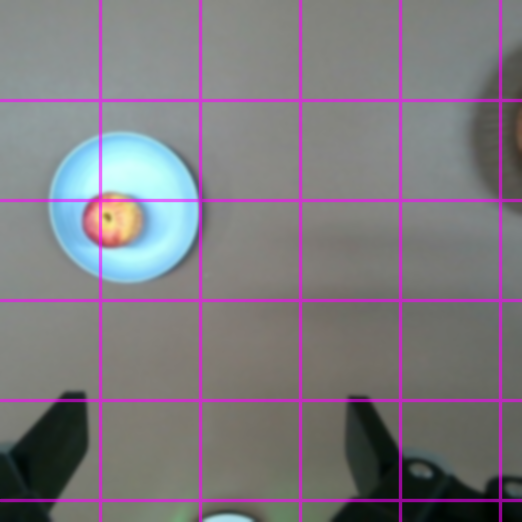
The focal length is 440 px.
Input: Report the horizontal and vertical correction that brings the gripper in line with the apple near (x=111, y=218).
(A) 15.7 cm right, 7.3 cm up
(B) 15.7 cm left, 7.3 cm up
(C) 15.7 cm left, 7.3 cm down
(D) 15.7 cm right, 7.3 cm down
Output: (B)
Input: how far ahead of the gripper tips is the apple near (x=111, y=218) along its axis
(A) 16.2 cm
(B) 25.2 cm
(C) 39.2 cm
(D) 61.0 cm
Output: (C)
